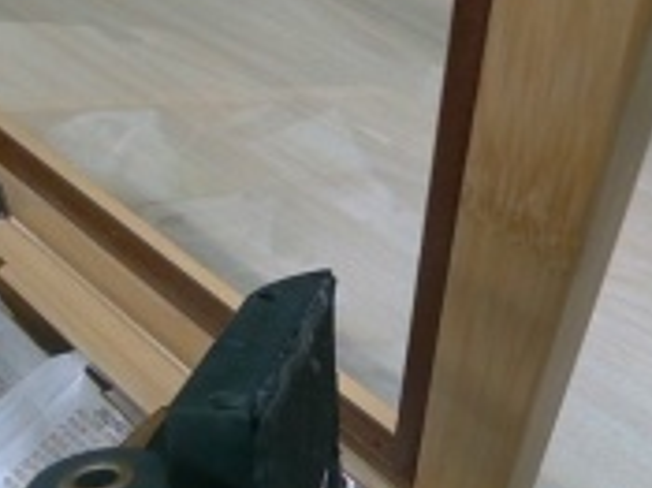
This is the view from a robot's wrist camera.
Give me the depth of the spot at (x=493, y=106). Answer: Estimated at 0.093 meters.
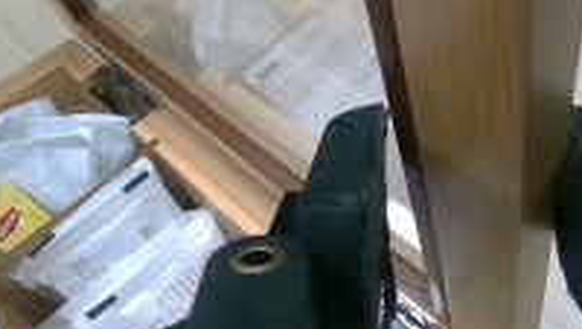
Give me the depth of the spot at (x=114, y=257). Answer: Estimated at 0.242 meters.
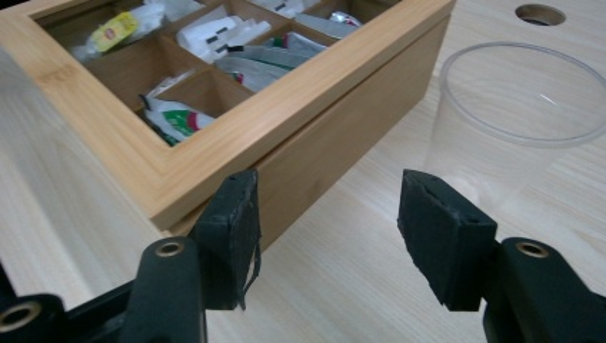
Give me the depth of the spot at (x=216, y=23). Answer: Estimated at 0.243 meters.
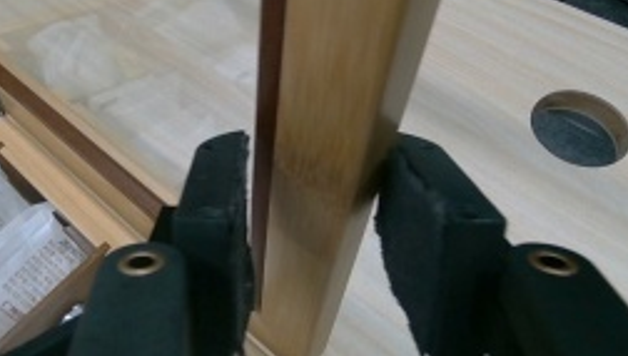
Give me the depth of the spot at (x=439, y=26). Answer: Estimated at 0.341 meters.
